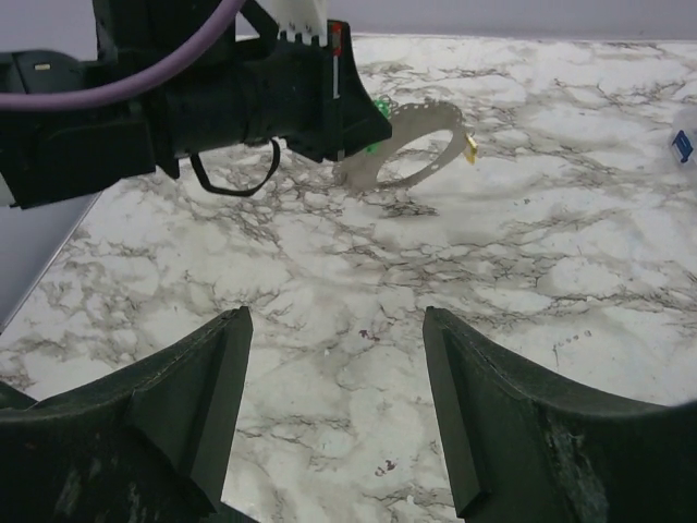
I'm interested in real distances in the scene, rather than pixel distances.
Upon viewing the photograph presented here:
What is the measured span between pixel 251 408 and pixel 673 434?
46.9 centimetres

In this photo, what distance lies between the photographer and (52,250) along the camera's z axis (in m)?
0.705

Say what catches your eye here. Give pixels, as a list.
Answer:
- yellow key (471, 148)
- green key (380, 107)

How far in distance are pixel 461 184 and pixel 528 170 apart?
8.2 centimetres

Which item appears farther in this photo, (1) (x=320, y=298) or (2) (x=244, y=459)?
(1) (x=320, y=298)

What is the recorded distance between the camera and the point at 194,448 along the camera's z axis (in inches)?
3.88

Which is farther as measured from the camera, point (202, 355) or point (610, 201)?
point (610, 201)

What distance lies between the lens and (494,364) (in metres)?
0.091

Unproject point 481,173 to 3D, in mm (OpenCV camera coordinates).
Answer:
(162, -113, 532)

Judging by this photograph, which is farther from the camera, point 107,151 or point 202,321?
point 202,321

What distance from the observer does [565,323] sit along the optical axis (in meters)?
0.423

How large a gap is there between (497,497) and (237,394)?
0.084 metres

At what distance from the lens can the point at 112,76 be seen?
0.236m

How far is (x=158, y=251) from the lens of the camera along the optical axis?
1.992ft

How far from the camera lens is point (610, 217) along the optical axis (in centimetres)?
46.3

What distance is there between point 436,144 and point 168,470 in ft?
1.800

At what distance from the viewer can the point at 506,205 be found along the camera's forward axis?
19.77 inches

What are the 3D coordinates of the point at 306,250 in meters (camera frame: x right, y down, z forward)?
(-0.057, -0.019, 0.544)
